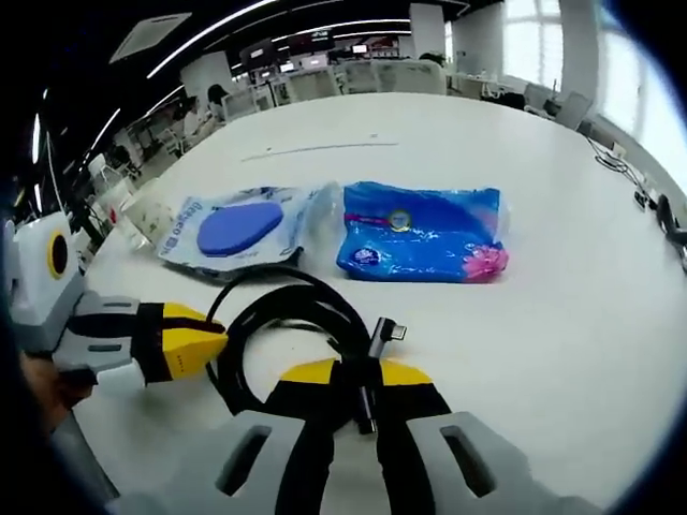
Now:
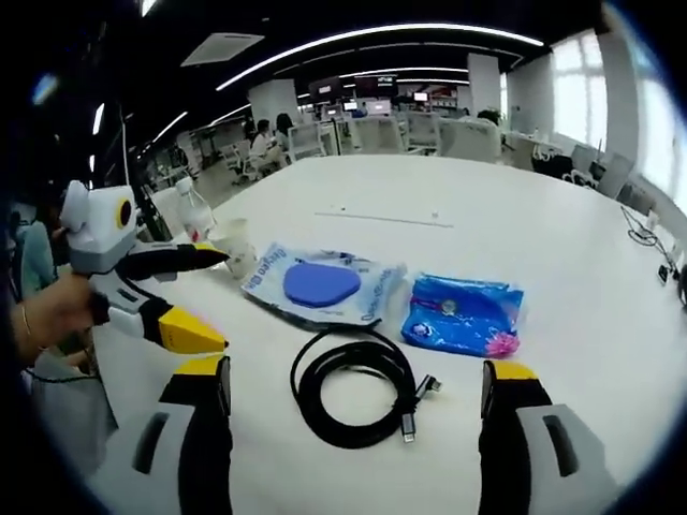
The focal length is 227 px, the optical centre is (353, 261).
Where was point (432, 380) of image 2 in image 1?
[389, 324]
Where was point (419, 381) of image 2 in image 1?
[371, 330]
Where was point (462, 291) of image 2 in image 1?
[414, 196]
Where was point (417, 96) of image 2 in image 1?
[355, 48]
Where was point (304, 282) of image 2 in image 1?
[219, 230]
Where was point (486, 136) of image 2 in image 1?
[430, 75]
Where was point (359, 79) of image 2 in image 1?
[292, 38]
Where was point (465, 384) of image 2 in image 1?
[441, 324]
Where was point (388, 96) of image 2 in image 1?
[323, 50]
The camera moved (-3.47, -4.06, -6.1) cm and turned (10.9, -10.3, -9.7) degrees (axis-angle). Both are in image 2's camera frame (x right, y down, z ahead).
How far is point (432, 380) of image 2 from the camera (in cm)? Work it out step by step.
Match in image 1: (389, 324)
Lens distortion: too large to triangulate
Depth ~ 16.7 cm
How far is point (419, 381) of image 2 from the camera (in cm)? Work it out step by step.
Match in image 1: (371, 330)
Lens distortion: too large to triangulate
Depth ~ 18.6 cm
